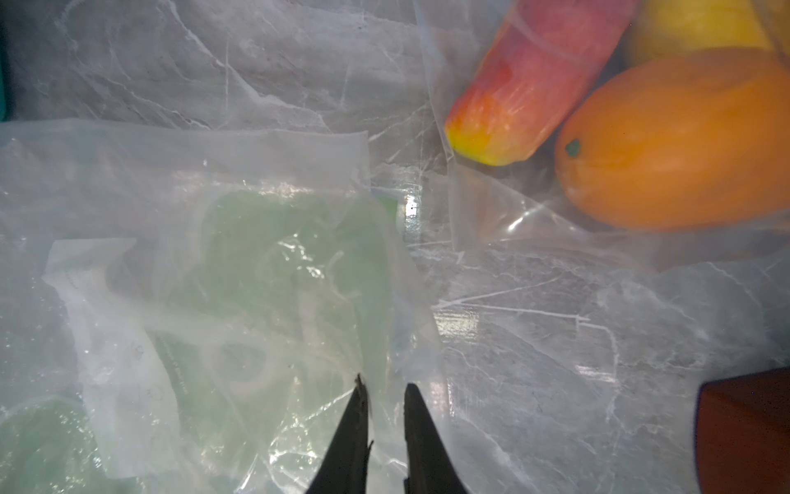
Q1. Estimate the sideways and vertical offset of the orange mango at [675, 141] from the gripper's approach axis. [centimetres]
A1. Right: 11.1 centimetres, up: 7.2 centimetres

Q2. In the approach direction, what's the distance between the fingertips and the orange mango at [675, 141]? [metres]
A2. 0.050 metres

